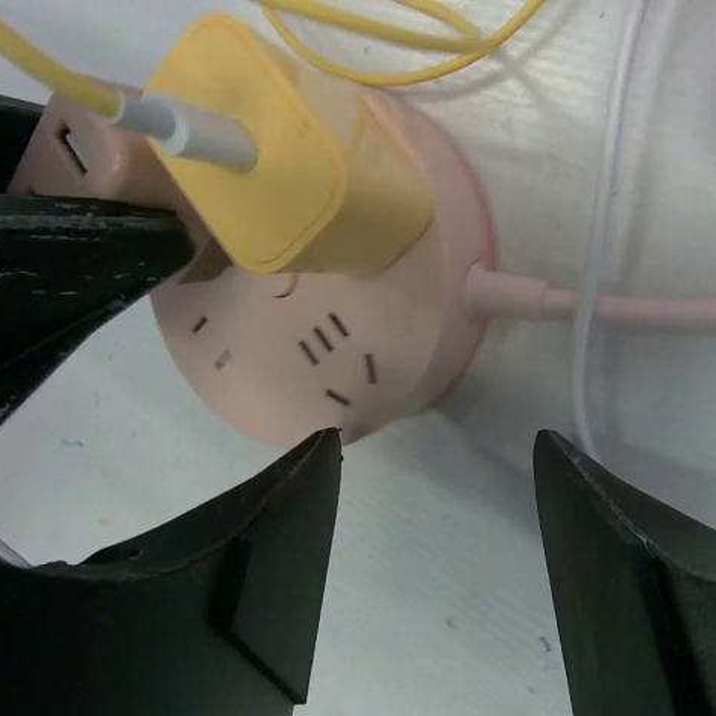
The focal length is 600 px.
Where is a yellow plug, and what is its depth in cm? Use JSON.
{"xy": [332, 197], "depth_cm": 9.4}
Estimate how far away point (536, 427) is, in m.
0.166
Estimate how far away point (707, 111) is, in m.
0.133
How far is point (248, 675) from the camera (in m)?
0.080
